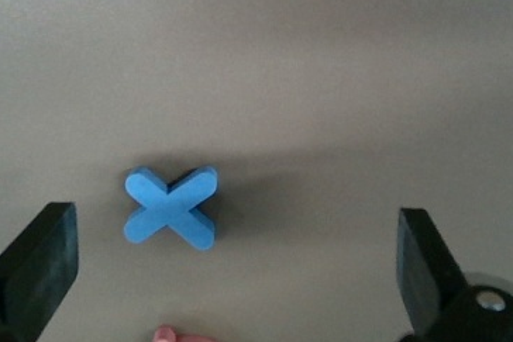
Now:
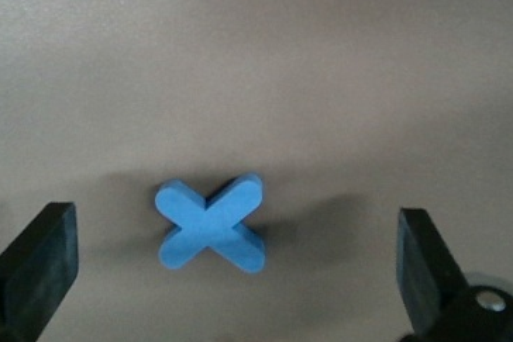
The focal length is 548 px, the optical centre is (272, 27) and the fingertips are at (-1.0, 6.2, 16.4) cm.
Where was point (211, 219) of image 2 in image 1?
[172, 202]
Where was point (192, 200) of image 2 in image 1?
[156, 185]
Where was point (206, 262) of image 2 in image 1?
[164, 238]
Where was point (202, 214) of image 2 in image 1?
[164, 198]
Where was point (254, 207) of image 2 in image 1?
[209, 195]
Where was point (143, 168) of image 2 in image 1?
[117, 152]
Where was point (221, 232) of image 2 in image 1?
[179, 214]
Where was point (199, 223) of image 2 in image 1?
[161, 205]
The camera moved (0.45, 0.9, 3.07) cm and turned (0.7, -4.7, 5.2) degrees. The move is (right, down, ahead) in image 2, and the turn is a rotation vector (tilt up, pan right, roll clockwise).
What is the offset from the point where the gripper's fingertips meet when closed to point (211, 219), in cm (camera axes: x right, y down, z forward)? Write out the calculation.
Same point in image 1: (172, 202)
Lens distortion: small
Without the rotation = (172, 202) rotated by (-0.7, 4.7, -5.2) degrees = (234, 214)
Disparity in x = 234 - 211 = 23 px
Pixels from centre = 234 - 272 = -38 px
Depth = (focal length * move right - pixels from centre * move ahead) / disparity = (548 * 0.45 - (-38) * 3.07) / 23 = (246.6 - (-116.66)) / 23 = 363.26 / 23 = 15.8 cm
Right of the camera = (x - centre x) * depth / focal length = (211 - 272) * 15.8 / 548 = -1.8 cm
Down from the camera = (y - centre y) * depth / focal length = (219 - 27) * 15.8 / 548 = 5.5 cm
From the fingertips = (right, down, depth) - fingertips = (-1.8, 5.5, 15.8) - (-1.0, 6.2, 16.4) = (-0.8, -0.7, -0.6) cm
Between the fingers? yes
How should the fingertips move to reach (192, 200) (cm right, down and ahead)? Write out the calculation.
Same point in image 1: (156, 185)
Lens distortion: small
Without the rotation = (156, 185) rotated by (-0.7, 4.7, -5.2) degrees = (217, 198)
Disparity in x = 217 - 192 = 25 px
Pixels from centre = 217 - 272 = -55 px
Depth = (focal length * move right - pixels from centre * move ahead) / disparity = (548 * 0.45 - (-55) * 3.07) / 25 = (246.6 - (-168.85)) / 25 = 415.45 / 25 = 16.6 cm
Right of the camera = (x - centre x) * depth / focal length = (192 - 272) * 16.6 / 548 = -2.4 cm
Down from the camera = (y - centre y) * depth / focal length = (200 - 27) * 16.6 / 548 = 5.2 cm
From the fingertips = (right, down, depth) - fingertips = (-2.4, 5.2, 16.6) - (-1.0, 6.2, 16.4) = (-1.4, -1.0, 0.2) cm
Between the fingers? yes
